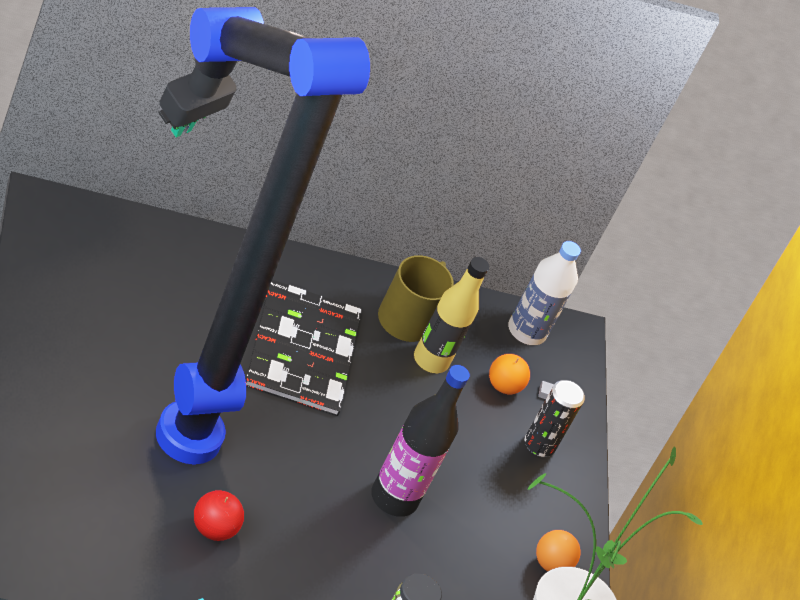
Q1. Depth check: which is nearer the camera, the bottle at pixel (545, 296) or pixel (696, 350)?
A) the bottle at pixel (545, 296)
B) pixel (696, 350)
A1. A

Q2. Could you estimate how far the can at pixel (554, 418) is from the camera?
A) 4.79 m
B) 7.12 m
C) 15.75 m
D) 10.59 m
A2. A

Q3. How far off is pixel (755, 225) from whoever took this picture?
A) 6.49 m
B) 3.11 m
A3. A

Q4. Measure how far pixel (399, 274) and the can at pixel (554, 418) are from each other.
A) 0.16 m
B) 0.34 m
A4. B

Q5. dist the bottle at pixel (545, 296) to pixel (169, 440)?
A) 0.69 m
B) 1.08 m
C) 0.44 m
D) 0.28 m
A5. A

Q6. Estimate the camera's range to pixel (206, 109).
A) 7.36 m
B) 4.52 m
A6. B

